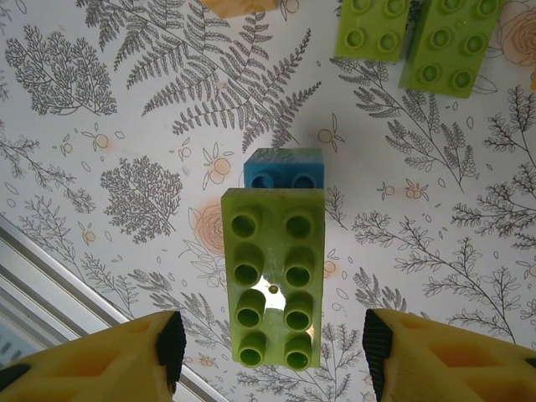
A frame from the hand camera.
In image coordinates where y increases downward, which object has the bigger y value: the lime-green top brick @ (373, 24) or the blue brick @ (272, 167)?
the blue brick
To make the blue brick @ (272, 167) bump the lime-green top brick @ (373, 24) by a sideways shove, should the shove go rightward or leftward, as the camera sees it?
rightward
In a mirrored copy of this image, which would be further left, the lime-green top brick @ (373, 24) or the blue brick @ (272, 167)?
the lime-green top brick
